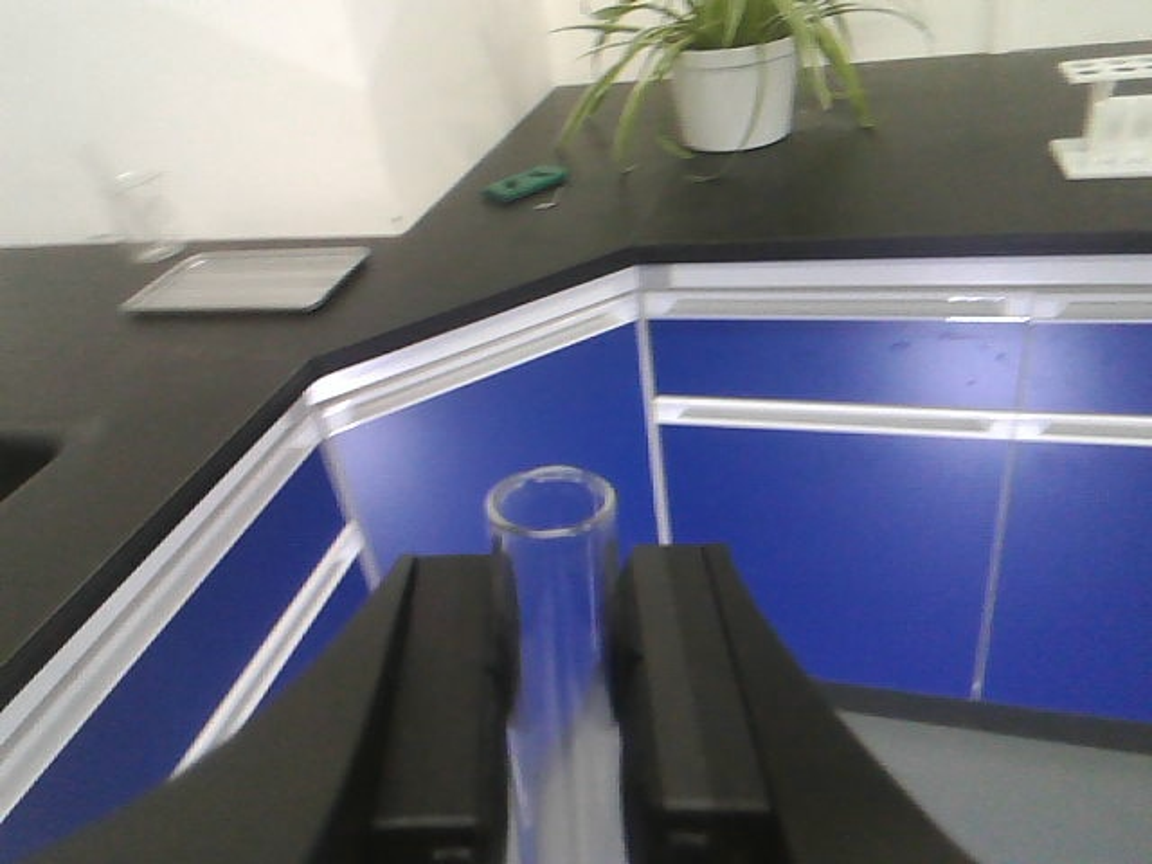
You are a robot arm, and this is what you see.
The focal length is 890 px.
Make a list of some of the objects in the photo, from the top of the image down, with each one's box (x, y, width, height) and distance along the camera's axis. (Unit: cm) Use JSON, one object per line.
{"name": "potted green plant", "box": [560, 0, 363, 160], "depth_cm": 108.4}
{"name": "white plastic object", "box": [671, 38, 126, 115], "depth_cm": 111.1}
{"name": "white plastic object", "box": [1049, 54, 103, 126], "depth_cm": 93.0}
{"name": "green plastic object", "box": [484, 166, 85, 37], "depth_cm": 114.2}
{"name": "clear glass", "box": [108, 171, 77, 92], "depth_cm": 110.2}
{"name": "white tray", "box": [121, 247, 248, 66], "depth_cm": 99.2}
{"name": "clear glass", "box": [486, 466, 139, 398], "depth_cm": 10.7}

